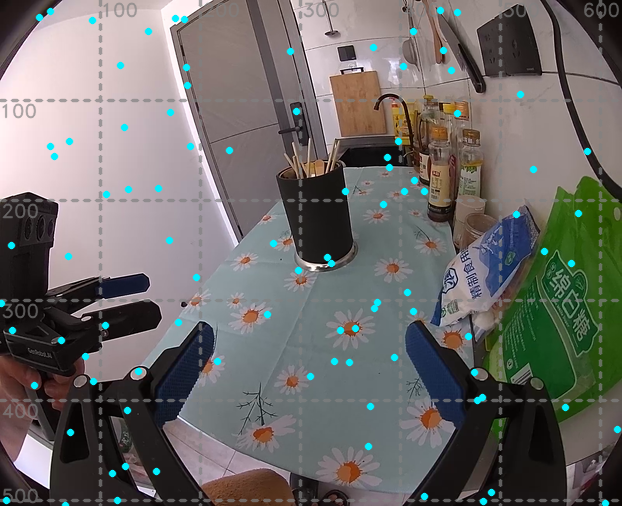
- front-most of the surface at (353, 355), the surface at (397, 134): the surface at (353, 355)
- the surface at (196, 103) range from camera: 131.1cm
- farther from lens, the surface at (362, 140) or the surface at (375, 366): the surface at (362, 140)
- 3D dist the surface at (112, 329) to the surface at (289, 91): 145.8cm
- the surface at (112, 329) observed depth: 9.7cm
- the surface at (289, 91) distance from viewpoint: 114.9cm
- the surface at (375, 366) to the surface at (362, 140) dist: 122.0cm
